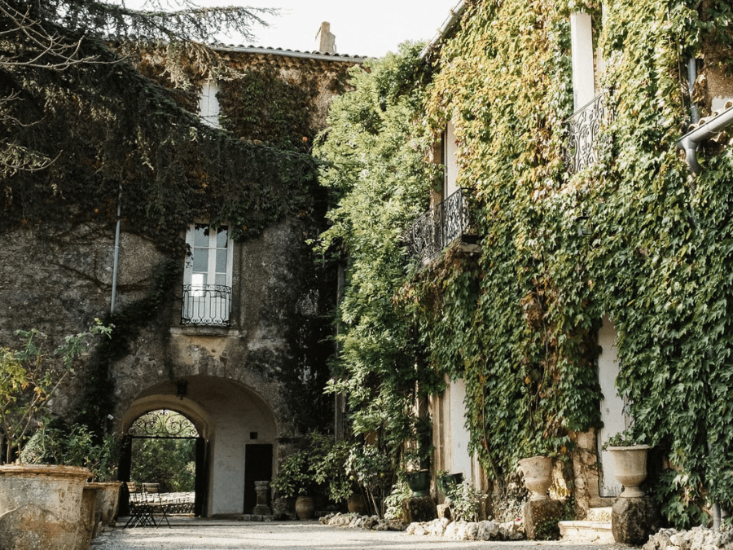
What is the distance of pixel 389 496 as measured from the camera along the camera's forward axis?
1343 cm

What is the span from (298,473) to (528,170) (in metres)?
7.01

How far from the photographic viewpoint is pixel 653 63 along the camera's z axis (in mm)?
9226

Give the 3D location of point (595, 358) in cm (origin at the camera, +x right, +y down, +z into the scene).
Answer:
(238, 86, 1031)

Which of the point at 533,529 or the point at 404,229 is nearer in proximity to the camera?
the point at 533,529

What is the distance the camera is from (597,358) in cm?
1031

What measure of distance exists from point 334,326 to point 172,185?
8670 millimetres

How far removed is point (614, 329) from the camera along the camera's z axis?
33.9 feet

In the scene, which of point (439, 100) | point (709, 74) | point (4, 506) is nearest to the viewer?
point (4, 506)

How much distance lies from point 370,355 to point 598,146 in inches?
220

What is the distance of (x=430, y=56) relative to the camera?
1504 centimetres

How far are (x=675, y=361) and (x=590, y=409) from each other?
1.61 meters

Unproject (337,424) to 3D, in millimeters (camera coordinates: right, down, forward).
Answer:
(-470, 2449, 16476)

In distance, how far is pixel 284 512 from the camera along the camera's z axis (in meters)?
16.5

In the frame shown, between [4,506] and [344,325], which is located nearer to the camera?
[4,506]

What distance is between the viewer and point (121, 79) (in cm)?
693

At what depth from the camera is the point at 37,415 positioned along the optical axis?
1488 cm

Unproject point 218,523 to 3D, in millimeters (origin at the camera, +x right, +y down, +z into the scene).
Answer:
(-2333, 3931, 15924)

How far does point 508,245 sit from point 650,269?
2781 mm

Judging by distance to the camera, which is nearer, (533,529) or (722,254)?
(722,254)

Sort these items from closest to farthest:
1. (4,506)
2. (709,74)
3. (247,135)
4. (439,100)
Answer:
1. (4,506)
2. (709,74)
3. (439,100)
4. (247,135)

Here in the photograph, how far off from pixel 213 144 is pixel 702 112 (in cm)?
427

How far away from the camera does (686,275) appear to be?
8.38 m
